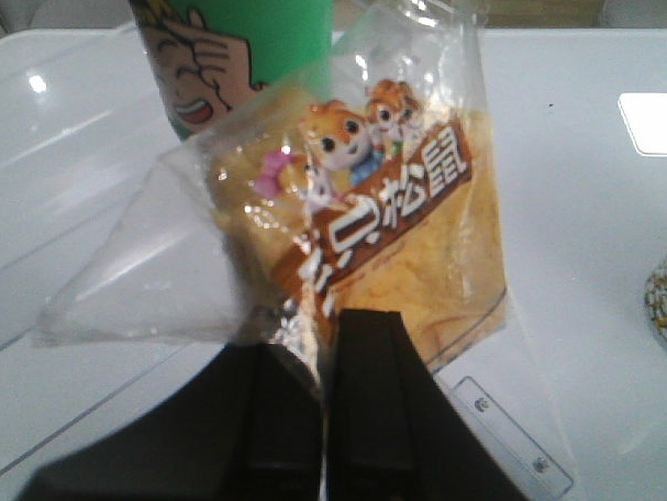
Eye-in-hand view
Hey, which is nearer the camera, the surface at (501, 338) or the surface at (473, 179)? surface at (473, 179)
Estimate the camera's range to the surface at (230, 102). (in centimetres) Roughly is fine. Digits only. 17
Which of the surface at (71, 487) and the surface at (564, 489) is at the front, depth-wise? surface at (71, 487)
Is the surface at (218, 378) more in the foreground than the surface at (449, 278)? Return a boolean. true
